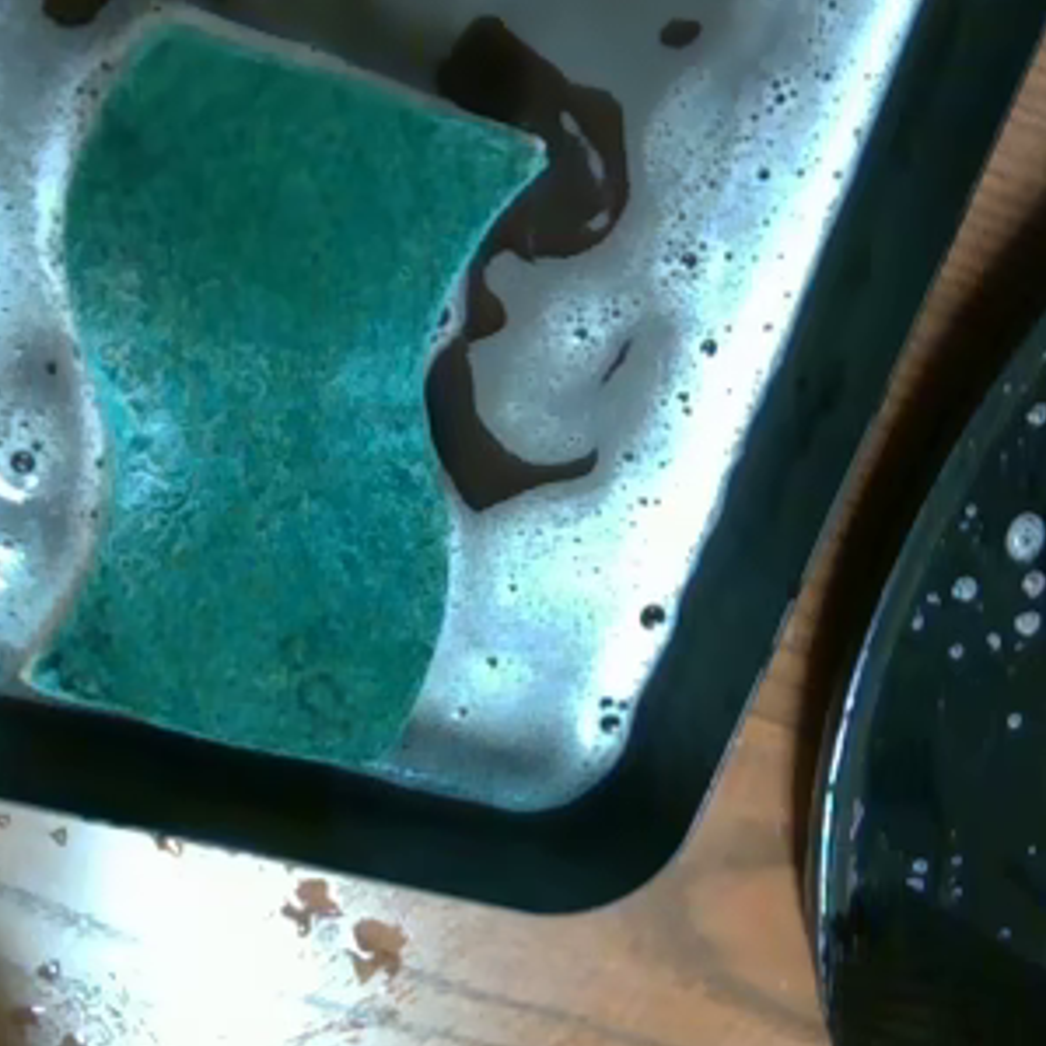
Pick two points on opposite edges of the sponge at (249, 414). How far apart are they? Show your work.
Real size ~ 11.3 cm
Edge pixels: (180, 730), (326, 64)
Size in pixels = sqrt((326 - 180)**2 + (730 - 64)**2) = 682 px
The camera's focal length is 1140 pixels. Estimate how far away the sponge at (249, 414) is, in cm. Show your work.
Depth = focal length * real size / size in pixels = 1140 * 11.3 / 682 = 18.9 cm
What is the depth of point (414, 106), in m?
0.18
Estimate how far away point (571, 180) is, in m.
0.20
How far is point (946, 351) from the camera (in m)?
0.23
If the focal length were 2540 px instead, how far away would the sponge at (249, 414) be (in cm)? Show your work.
Depth = focal length * real size / size in pixels = 2540 * 11.3 / 682 = 42.1 cm
